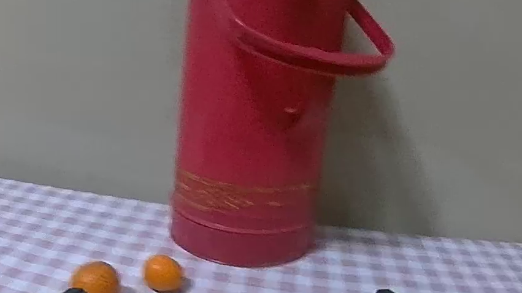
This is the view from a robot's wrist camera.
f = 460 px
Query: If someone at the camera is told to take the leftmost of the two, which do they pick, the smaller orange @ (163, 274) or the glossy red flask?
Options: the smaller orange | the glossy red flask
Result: the smaller orange
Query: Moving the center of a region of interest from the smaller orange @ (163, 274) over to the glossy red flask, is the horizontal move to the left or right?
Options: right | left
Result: right
